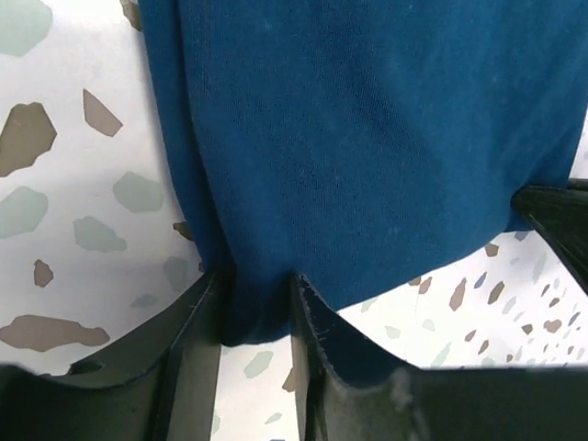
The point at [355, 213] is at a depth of 16 cm.
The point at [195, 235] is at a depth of 14 cm.
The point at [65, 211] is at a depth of 12 cm.
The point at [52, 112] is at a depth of 11 cm.
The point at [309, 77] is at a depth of 14 cm.
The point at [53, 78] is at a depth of 10 cm.
